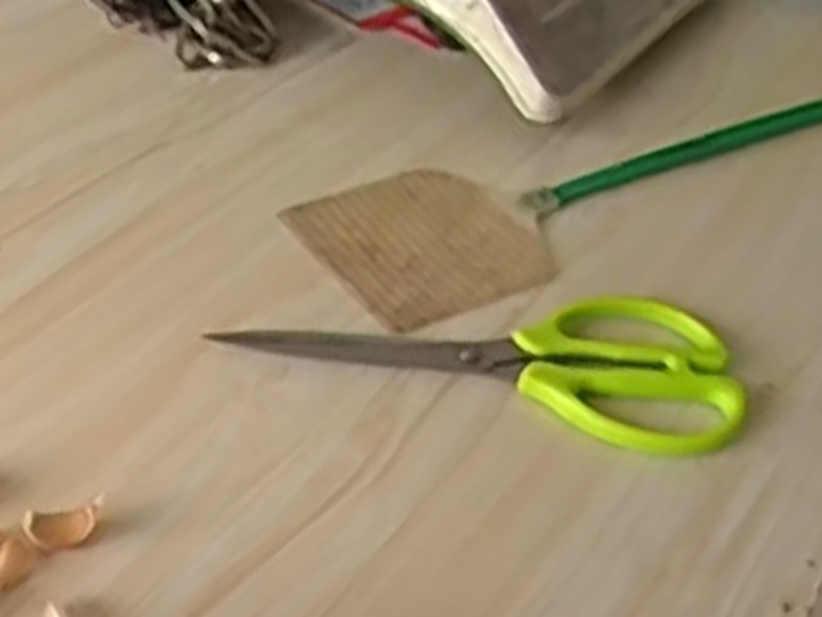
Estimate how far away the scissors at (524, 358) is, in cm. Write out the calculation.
Opposite edges: (221, 331), (701, 455)
Physical size across the line of sight ≈ 23.4 cm
Apparent size = sqrt((701 - 221)^2 + (455 - 331)^2) = 496 px
Focal length ≈ 1240 px
Distance from the camera = focal length * physical size / apparent size = 1240 * 23.4 / 496 = 58.5 cm
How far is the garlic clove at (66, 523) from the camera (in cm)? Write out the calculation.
Opposite edges: (21, 530), (101, 516)
Physical size across the line of sight ≈ 3.2 cm
Apparent size = sqrt((101 - 21)^2 + (530 - 516)^2) = 81 px
Distance from the camera = focal length * physical size / apparent size = 1240 * 3.2 / 81 = 49.0 cm
